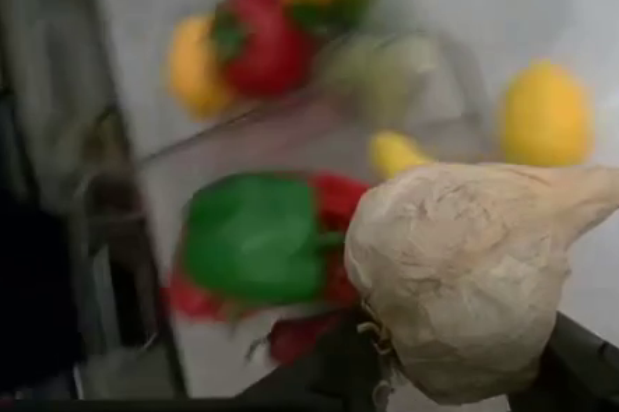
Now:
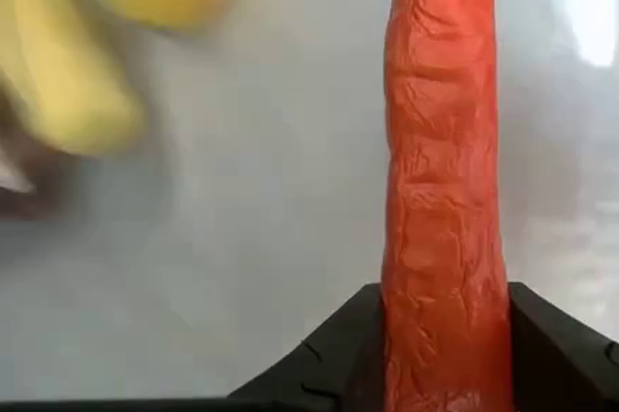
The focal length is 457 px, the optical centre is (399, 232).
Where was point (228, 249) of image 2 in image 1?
hidden
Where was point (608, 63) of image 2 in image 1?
out of view
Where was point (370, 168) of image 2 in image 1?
out of view
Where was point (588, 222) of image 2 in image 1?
out of view
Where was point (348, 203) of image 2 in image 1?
out of view
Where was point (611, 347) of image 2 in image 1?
on the gripper
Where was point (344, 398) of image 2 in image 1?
on the gripper
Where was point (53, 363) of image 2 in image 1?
out of view
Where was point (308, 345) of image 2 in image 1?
on the gripper
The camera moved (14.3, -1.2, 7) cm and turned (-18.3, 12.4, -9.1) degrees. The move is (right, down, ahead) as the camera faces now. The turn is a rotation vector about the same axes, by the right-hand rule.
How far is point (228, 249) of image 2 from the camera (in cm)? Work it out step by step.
In image 1: hidden, so can't triangulate
Depth ≈ 22.6 cm
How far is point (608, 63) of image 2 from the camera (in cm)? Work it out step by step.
In image 1: out of view, so can't triangulate
Depth ≈ 17.1 cm
